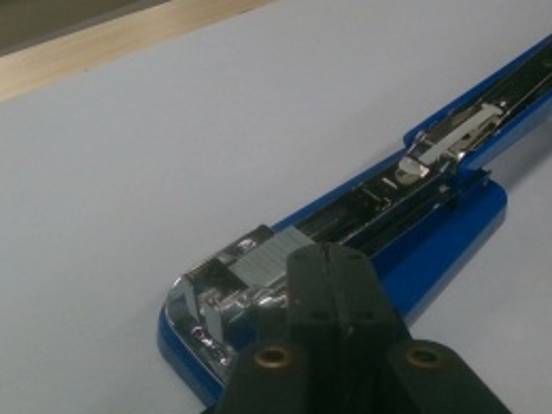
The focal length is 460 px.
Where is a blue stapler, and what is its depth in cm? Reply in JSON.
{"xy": [417, 209], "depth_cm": 15.0}
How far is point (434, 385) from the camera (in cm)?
6.4
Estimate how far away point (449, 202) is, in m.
0.16
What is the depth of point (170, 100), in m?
0.23
